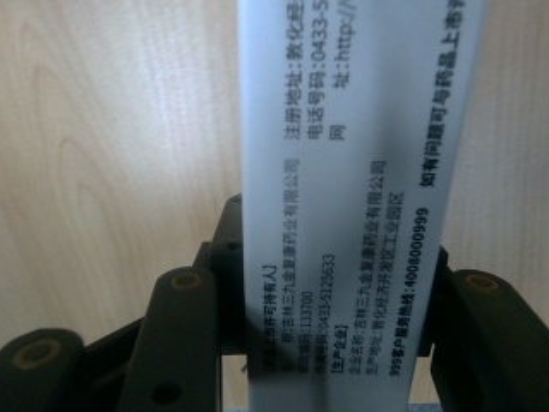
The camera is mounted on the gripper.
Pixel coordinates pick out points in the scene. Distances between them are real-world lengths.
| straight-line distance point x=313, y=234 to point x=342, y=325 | 2.1 cm |
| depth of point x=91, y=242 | 18.0 cm |
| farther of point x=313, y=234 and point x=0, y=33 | point x=0, y=33 |
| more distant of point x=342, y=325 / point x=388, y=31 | point x=342, y=325 |
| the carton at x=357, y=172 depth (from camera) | 6.1 cm |
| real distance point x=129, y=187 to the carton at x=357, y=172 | 13.2 cm |
